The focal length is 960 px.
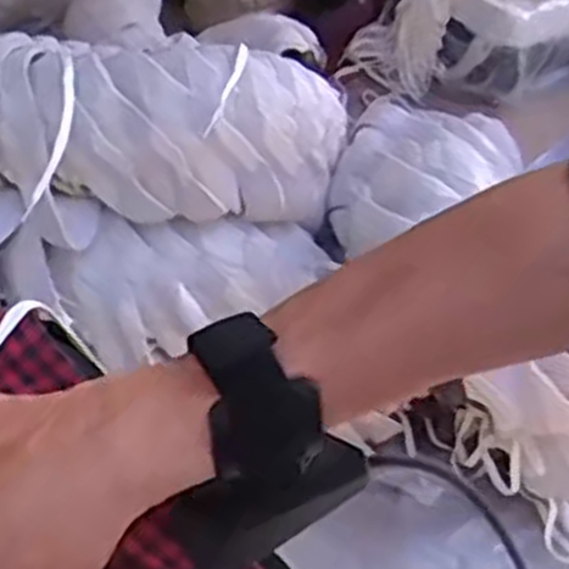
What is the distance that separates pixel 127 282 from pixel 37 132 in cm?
14.9

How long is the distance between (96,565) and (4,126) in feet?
1.911

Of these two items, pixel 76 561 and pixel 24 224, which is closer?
pixel 76 561

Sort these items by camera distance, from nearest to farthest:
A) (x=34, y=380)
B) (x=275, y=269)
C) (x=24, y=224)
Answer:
(x=34, y=380), (x=24, y=224), (x=275, y=269)

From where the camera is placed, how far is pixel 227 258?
2.832 feet

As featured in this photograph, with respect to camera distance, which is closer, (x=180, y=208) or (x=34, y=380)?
(x=34, y=380)

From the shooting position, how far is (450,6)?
58.99 inches

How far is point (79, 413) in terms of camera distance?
12.26 inches

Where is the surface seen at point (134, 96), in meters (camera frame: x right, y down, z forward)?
(-0.130, -0.163, 0.823)

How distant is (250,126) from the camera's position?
2.778ft

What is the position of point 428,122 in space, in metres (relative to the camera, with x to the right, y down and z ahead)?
(0.146, -0.164, 0.964)

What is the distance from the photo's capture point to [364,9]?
5.657 feet

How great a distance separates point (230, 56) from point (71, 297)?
10.41 inches

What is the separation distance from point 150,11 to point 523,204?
3.978 feet

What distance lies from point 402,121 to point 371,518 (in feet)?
1.286

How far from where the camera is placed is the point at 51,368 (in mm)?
438

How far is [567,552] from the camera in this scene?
3.002 feet

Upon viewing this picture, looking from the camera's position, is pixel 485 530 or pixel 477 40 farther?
pixel 477 40

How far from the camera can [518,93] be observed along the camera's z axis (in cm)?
153.3

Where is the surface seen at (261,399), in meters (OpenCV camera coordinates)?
(-0.007, 0.036, 0.306)

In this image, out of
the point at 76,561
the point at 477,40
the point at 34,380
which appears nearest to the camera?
the point at 76,561

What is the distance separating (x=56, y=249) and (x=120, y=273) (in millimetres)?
59

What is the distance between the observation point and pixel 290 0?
164.3 cm
